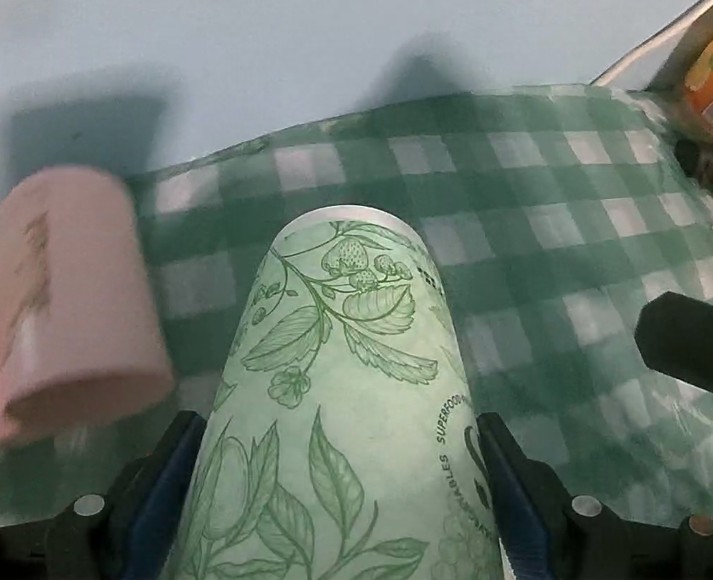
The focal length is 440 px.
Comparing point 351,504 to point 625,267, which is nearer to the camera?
point 351,504

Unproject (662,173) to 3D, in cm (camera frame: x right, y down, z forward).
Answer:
(24.5, -9.4, 27.8)

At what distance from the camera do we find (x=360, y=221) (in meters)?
0.12

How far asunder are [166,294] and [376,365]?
139 mm

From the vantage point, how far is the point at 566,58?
0.26 m

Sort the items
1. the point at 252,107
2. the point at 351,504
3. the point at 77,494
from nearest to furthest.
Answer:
the point at 351,504
the point at 77,494
the point at 252,107

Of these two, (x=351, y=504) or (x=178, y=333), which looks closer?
(x=351, y=504)

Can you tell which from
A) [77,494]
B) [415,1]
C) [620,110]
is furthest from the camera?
[620,110]

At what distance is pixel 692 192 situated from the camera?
0.905ft

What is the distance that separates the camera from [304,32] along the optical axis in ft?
0.60

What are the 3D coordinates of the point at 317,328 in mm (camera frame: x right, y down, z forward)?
(-9, 8, 97)

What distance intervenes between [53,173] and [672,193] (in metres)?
0.40

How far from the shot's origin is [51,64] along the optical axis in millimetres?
134

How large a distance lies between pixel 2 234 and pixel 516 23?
0.933 feet

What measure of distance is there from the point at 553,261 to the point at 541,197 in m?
0.04

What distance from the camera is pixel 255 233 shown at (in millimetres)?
211

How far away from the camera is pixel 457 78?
25.3cm

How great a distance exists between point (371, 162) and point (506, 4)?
0.13 m

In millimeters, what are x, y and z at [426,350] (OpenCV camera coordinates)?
(16, 14, 99)

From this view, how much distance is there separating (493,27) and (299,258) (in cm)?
20.4

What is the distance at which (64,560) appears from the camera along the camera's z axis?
0.170 feet

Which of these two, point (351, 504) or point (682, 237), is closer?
point (351, 504)

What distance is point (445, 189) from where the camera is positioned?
0.24m
